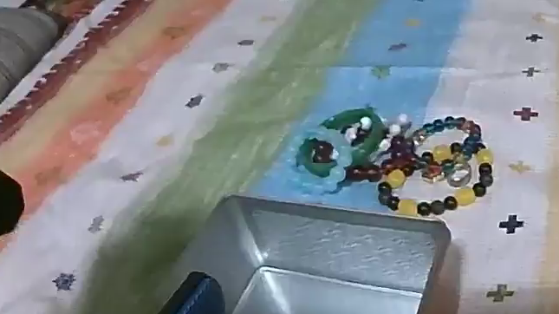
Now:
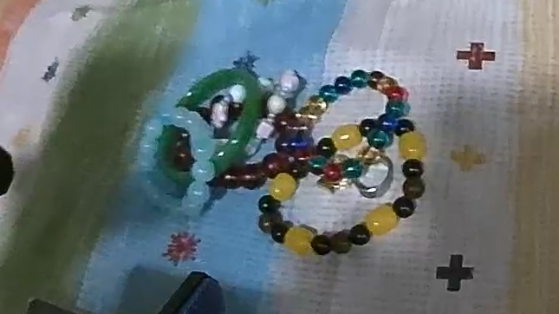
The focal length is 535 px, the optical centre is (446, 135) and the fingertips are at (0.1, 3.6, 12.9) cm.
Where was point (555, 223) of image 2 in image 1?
out of view
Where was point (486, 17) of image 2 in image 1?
[533, 94]
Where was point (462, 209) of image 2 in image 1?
[516, 193]
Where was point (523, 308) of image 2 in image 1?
[555, 243]
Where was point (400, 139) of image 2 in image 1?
[477, 154]
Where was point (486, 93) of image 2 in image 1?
[532, 134]
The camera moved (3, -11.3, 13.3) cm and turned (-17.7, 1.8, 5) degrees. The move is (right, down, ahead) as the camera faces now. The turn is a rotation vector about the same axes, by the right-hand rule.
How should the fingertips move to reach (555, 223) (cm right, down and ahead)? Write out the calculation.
In image 1: out of view, so can't triangulate
Depth by eye ≈ 23.1 cm
Right of the camera ≈ 4.9 cm
Down from the camera ≈ 3.9 cm
From the fingertips = (right, down, depth) - fingertips = (4.9, 3.9, 23.1) - (0.1, 3.6, 12.9) = (4.8, 0.3, 10.2) cm
If I closed now, would that point be between the fingertips? no
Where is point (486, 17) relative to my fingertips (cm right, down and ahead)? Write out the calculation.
In image 1: (533, 94)
Lens distortion: small
With the camera's turn undone = (533, 94) rotated by (17.7, -1.8, -5) degrees = (510, -89)
Shift in y = -89 - 17 = -106 px
Pixels from centre = -89 - 135 = -224 px
Depth = (focal length × move down - pixels from centre × move ahead) / shift = (535 × (-11.3) - (-224) × 13.3) / (-106) = (-6045.5 - (-2979.2)) / (-106) = -3066.3 / (-106) = 28.9 cm
Right of the camera = (x - centre x) × depth / focal length = (486 - 446) × 28.9 / 535 = 2.2 cm
Down from the camera = (y - centre y) × depth / focal length = (17 - 135) × 28.9 / 535 = -6.4 cm
From the fingertips = (right, down, depth) - fingertips = (2.2, -6.4, 28.9) - (0.1, 3.6, 12.9) = (2.1, -10.0, 16.0) cm
If I closed now, would that point be between the fingertips? no
